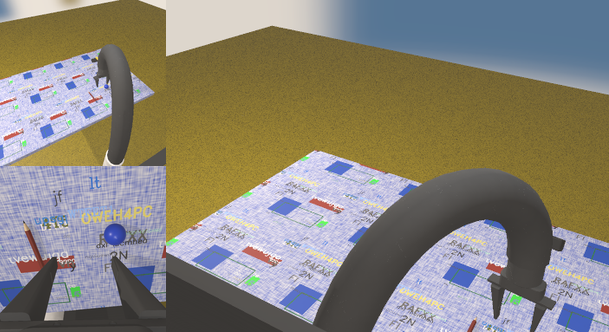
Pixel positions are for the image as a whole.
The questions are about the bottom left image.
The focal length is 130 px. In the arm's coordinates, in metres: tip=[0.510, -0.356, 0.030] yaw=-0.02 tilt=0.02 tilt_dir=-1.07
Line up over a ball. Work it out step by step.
Ball: pixel (114, 234)
Going straight down, the gripper lands at: (84, 239)
Error right in the picture ≈ 0.043 m
Error up in the picture ≈ 0.022 m
Picture right, in the arm's axes = (cos(yaw), sin(yaw)) = (cos(-0.02), sin(-0.02)) = (1.000, -0.020)
Picture up, in the arm's axes = (-sin(yaw), cos(yaw)) = (0.020, 1.000)
Move = error right × picture right + error up × picture up = 0.043 × (1.000, -0.020) + 0.022 × (0.020, 1.000) = (0.043, 0.021) m
New position = tip + move = (0.510, -0.356) + (0.043, 0.021) = (0.553, -0.335) m
Length of the move = √(0.043² + 0.021²) = 0.048 m
Lined up before the move (within 0.02 m)? 0.048 ≥ 0.02, so no
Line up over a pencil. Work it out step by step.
Pencil: pixel (33, 245)
Going straight down, the gripper lands at: (84, 239)
Error right in the picture ≈ -0.083 m
Error up in the picture ≈ -0.006 m
Picture right, in the arm's axes = (cos(yaw), sin(yaw)) = (cos(-0.02), sin(-0.02)) = (1.000, -0.020)
Picture up, in the arm's axes = (-sin(yaw), cos(yaw)) = (0.020, 1.000)
Move = error right × picture right + error up × picture up = -0.083 × (1.000, -0.020) + (-0.006) × (0.020, 1.000) = (-0.083, -0.004) m
New position = tip + move = (0.510, -0.356) + (-0.083, -0.004) = (0.427, -0.360) m
Length of the move = √((-0.083)² + (-0.004)²) = 0.083 m
Lined up before the move (within 0.02 m)? 0.083 ≥ 0.02, so no
